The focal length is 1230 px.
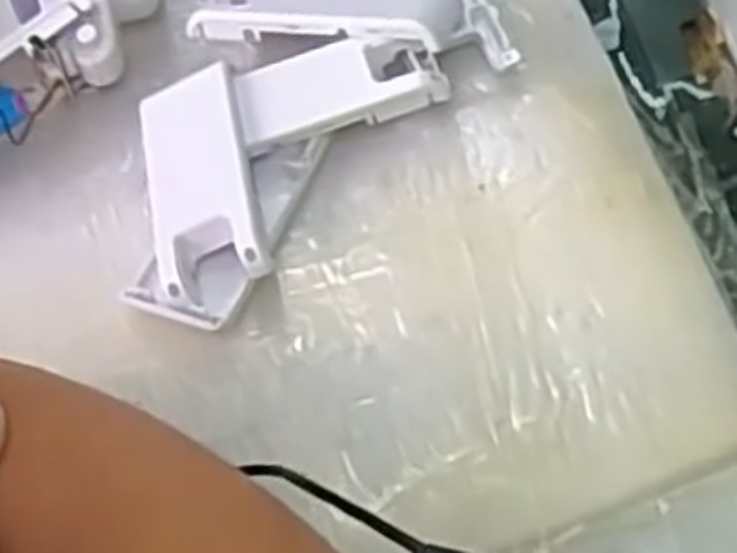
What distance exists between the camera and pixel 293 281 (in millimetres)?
434

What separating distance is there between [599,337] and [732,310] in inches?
1.95

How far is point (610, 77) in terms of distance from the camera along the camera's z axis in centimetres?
47.7

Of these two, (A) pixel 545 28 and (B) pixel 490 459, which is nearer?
(B) pixel 490 459

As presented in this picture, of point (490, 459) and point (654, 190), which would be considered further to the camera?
point (654, 190)

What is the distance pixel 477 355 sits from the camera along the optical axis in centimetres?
41.4

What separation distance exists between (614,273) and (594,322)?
0.072 ft

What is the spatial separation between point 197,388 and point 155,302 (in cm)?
3.3

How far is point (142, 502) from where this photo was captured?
32.9 cm

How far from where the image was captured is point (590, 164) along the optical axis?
0.454 m

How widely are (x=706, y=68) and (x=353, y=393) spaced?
0.194 meters

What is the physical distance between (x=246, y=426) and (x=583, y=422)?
11.1cm

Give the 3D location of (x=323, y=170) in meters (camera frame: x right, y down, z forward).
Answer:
(-0.017, -0.039, 0.459)

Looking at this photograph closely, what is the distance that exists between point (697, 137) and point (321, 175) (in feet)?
0.468

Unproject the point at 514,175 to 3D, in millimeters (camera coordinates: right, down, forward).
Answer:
(54, -37, 453)

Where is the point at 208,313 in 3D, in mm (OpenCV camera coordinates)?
(-54, 13, 420)

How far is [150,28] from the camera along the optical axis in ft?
1.691

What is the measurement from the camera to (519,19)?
0.486 meters

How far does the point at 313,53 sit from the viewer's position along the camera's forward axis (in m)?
0.470

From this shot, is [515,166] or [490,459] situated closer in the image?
[490,459]

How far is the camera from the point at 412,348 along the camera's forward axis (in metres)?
0.418
